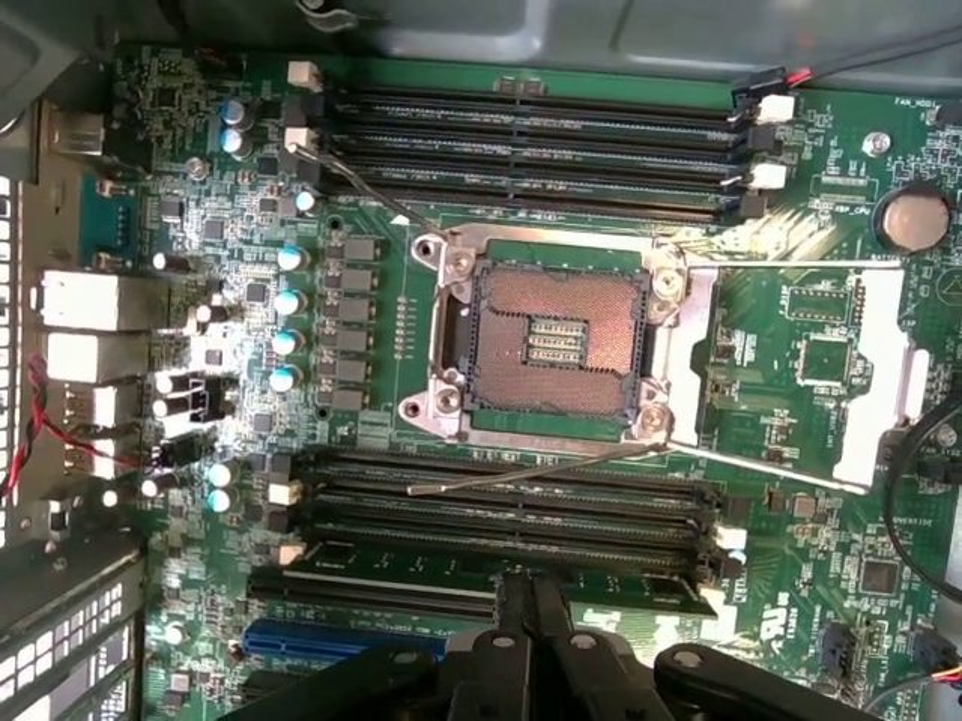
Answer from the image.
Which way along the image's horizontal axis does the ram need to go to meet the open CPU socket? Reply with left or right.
right
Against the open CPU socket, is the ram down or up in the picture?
down
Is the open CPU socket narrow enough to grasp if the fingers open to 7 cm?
no
